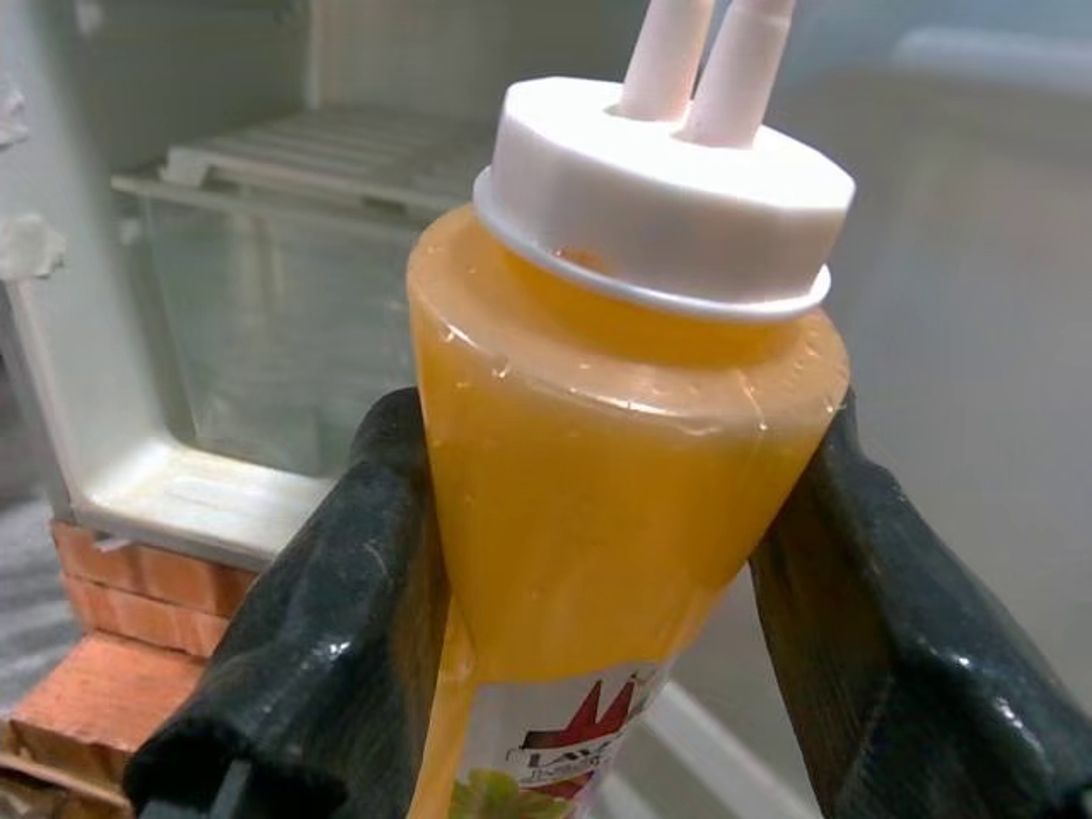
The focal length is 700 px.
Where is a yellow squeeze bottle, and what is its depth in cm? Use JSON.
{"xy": [635, 374], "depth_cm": 5.9}
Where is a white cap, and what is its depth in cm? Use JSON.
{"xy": [700, 214], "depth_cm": 5.6}
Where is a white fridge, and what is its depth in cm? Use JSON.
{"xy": [226, 169], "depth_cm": 42.8}
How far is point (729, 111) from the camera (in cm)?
6.3
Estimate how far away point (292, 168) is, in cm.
42.5
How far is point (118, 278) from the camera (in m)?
0.471
